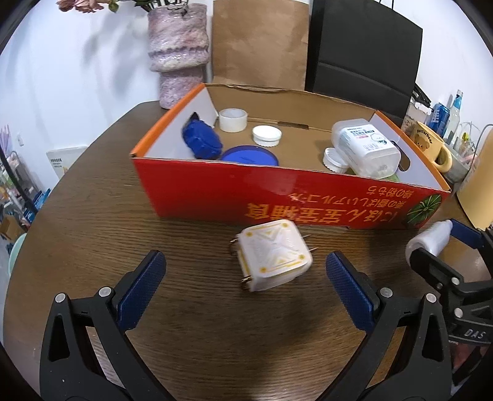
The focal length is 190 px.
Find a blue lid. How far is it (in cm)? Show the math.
Position in the image: (245, 153)
Edges: (224, 152), (275, 157)
Size in pixels = √((275 - 224)² + (157 - 152)²) = 51 px
True size ≈ 5.9 cm
Depth = focal length · true size / size in pixels = 190 · 5.9 / 51 = 22.0 cm
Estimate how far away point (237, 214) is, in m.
0.156
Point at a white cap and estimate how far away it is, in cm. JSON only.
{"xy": [266, 135], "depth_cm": 25.0}
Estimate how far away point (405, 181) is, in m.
0.194
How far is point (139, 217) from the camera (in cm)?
16.7
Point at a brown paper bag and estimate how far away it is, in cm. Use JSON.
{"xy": [259, 38], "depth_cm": 28.2}
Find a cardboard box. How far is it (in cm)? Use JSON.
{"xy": [184, 187], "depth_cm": 13.4}
